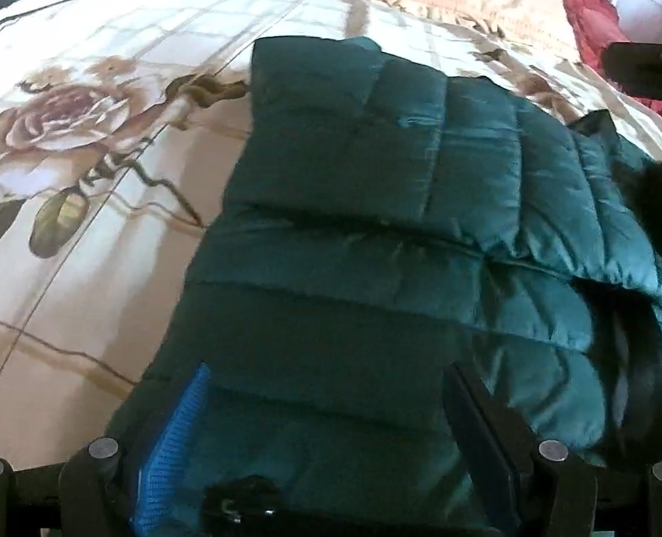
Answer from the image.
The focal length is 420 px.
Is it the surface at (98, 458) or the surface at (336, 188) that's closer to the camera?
The surface at (98, 458).
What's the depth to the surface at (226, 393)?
13.5 centimeters.
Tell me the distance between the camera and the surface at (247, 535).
10.5 centimeters.
